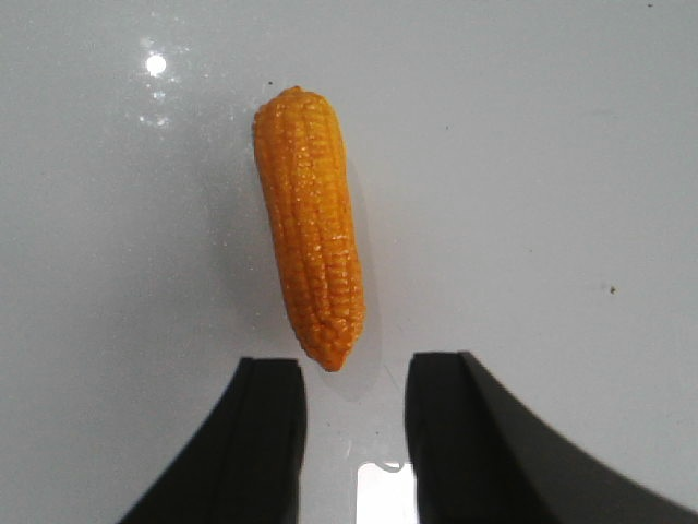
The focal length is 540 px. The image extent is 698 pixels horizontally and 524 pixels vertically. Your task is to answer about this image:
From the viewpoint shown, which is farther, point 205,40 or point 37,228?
point 205,40

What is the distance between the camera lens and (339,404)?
10.67 inches

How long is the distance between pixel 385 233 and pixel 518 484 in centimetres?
21.9

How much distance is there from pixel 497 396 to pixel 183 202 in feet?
0.748

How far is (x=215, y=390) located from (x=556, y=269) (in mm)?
189

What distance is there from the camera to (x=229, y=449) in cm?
8.2

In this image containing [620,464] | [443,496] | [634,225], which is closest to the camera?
[443,496]

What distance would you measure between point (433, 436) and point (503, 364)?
0.206 m

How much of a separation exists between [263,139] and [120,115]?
0.093 m

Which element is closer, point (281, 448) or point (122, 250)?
point (281, 448)

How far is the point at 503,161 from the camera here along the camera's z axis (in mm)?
299

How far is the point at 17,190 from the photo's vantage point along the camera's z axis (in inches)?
11.05

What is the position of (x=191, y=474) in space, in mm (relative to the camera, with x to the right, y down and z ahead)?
(-22, 32, 77)

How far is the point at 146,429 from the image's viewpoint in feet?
0.864

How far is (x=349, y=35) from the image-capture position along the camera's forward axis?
308 millimetres

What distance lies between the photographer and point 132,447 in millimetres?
261

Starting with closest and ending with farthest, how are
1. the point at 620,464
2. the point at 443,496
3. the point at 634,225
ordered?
the point at 443,496
the point at 620,464
the point at 634,225

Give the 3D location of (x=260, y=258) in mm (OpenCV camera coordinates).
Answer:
(-45, 5, 282)

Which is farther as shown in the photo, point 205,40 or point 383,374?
point 205,40

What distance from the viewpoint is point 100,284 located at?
0.900 feet

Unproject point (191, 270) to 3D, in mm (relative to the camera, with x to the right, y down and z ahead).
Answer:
(-80, 11, 278)

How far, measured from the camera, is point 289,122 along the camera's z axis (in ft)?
0.821

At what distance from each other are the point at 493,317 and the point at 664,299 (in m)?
0.094
